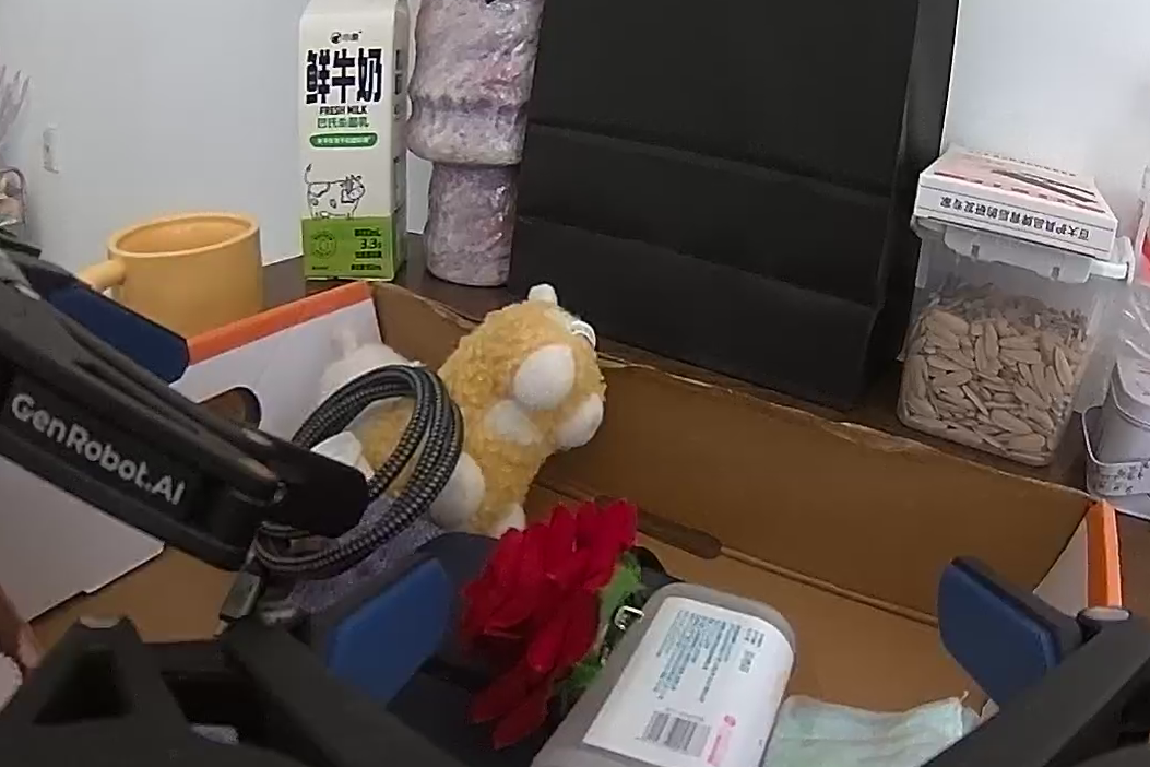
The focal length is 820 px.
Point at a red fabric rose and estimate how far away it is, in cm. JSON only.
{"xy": [532, 612], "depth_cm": 16.3}
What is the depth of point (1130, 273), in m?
0.422
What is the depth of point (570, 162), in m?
0.513
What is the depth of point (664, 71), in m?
0.467
